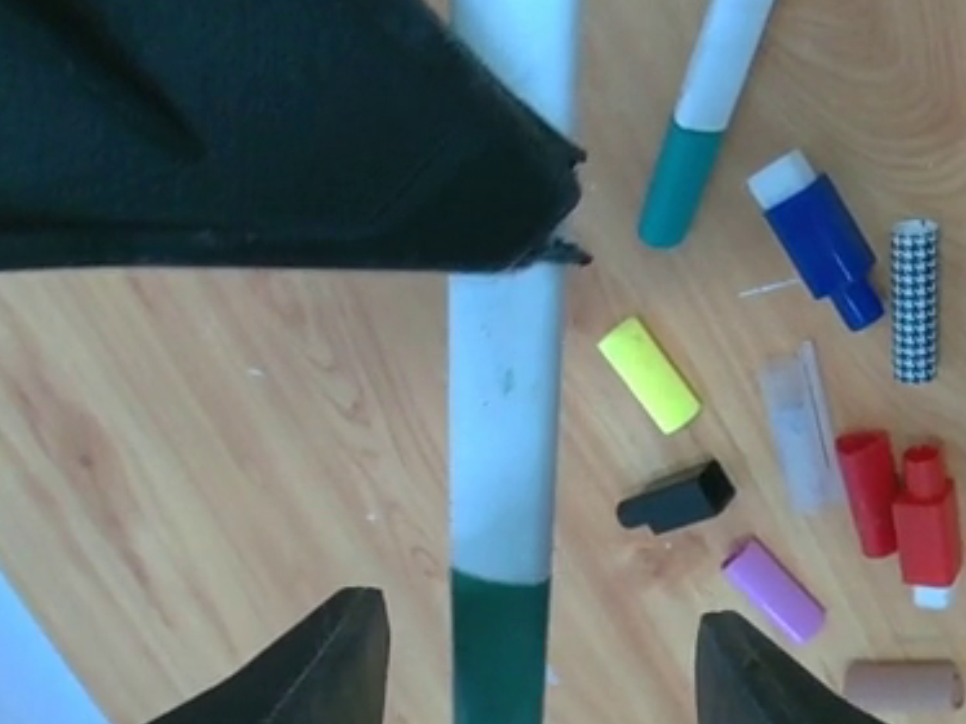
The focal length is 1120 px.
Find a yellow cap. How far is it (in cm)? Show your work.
Pixel: (631, 352)
Edge pixels: (615, 330), (687, 422)
Size in pixels = sqrt((687 - 615)^2 + (422 - 330)^2) = 117 px
Physical size ≈ 3.0 cm
Distance from the camera = focal length * physical size / size in pixels = 1120 * 3.0 / 117 = 28.7 cm
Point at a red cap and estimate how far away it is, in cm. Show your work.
Pixel: (866, 453)
Edge pixels: (860, 430), (888, 556)
Size in pixels = sqrt((888 - 860)^2 + (556 - 430)^2) = 129 px
Physical size ≈ 3.2 cm
Distance from the camera = focal length * physical size / size in pixels = 1120 * 3.2 / 129 = 27.8 cm
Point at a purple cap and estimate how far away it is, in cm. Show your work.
Pixel: (752, 570)
Edge pixels: (734, 552), (815, 632)
Size in pixels = sqrt((815 - 734)^2 + (632 - 552)^2) = 114 px
Physical size ≈ 3.1 cm
Distance from the camera = focal length * physical size / size in pixels = 1120 * 3.1 / 114 = 30.5 cm
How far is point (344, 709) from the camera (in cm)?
11.7
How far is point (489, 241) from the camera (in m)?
0.109
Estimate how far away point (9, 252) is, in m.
0.096
